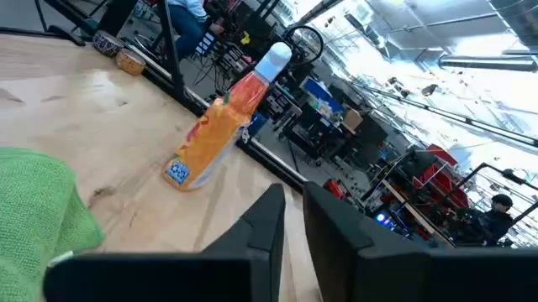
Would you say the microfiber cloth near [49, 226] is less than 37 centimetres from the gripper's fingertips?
yes
